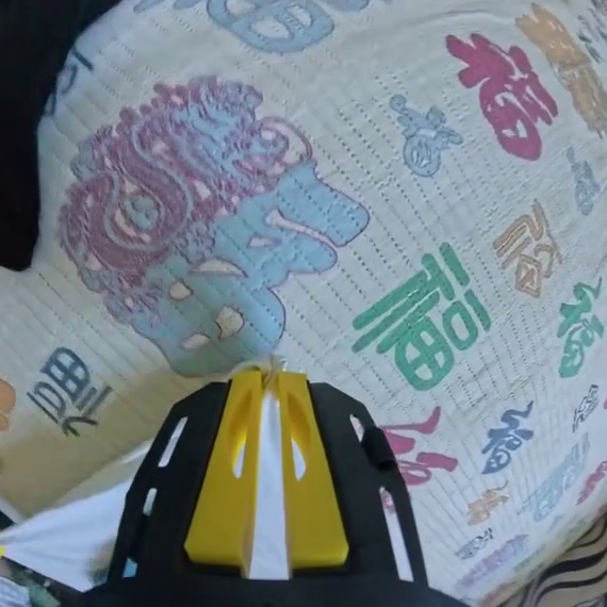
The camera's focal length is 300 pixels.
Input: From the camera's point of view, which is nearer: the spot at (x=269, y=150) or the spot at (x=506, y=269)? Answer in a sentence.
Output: Between the spot at (x=506, y=269) and the spot at (x=269, y=150), the nearer to the camera turns out to be the spot at (x=269, y=150).
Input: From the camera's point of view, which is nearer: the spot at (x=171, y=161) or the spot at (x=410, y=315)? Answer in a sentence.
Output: Between the spot at (x=410, y=315) and the spot at (x=171, y=161), the nearer to the camera turns out to be the spot at (x=171, y=161).
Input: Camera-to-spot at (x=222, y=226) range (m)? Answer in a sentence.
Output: The camera sees the spot at (x=222, y=226) at a depth of 0.187 m.
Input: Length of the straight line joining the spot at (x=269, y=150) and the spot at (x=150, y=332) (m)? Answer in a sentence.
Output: Going straight from the spot at (x=269, y=150) to the spot at (x=150, y=332) covers 0.145 m.
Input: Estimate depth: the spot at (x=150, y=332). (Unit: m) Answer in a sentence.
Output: In this image, the depth of the spot at (x=150, y=332) is roughly 0.188 m.
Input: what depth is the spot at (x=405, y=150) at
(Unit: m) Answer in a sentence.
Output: The image puts the spot at (x=405, y=150) at a depth of 0.200 m.
